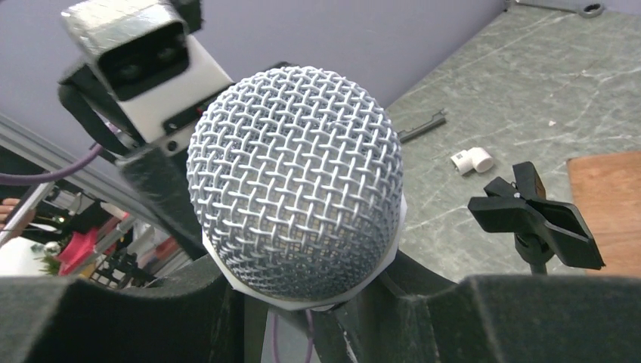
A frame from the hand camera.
1. Please state where the microphone is relative to the camera as three numbers (x, y, z) in inches, using axes x right, y down, z forward.
(-0.3, -0.1, 2.6)
